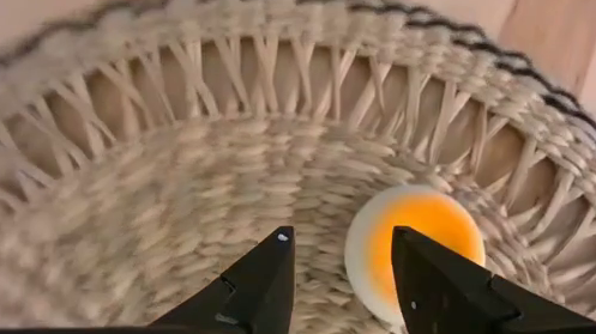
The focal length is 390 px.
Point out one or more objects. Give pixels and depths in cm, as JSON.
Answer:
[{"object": "orange-topped donut", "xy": [428, 216], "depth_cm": 13.4}]

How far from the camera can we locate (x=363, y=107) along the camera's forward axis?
0.16m

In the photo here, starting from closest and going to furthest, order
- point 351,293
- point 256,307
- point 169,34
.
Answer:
point 256,307, point 351,293, point 169,34

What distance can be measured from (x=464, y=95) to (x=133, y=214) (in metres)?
0.14

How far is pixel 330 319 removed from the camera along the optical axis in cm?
14.2

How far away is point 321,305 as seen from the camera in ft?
0.47

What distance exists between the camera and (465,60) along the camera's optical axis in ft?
0.55

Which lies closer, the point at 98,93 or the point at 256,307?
the point at 256,307

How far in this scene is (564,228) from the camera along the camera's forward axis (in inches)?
5.98

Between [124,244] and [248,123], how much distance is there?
0.07 metres

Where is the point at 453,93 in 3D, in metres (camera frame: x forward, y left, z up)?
(0.163, -0.066, 0.031)

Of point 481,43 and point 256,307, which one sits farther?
point 481,43

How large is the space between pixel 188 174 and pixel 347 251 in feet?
0.22

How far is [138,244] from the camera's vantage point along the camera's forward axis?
147mm

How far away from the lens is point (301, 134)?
0.16 meters

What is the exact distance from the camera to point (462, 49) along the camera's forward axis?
16.8 cm

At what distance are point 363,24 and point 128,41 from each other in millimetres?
99

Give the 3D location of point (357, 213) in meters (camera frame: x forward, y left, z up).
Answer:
(0.139, -0.021, -0.017)
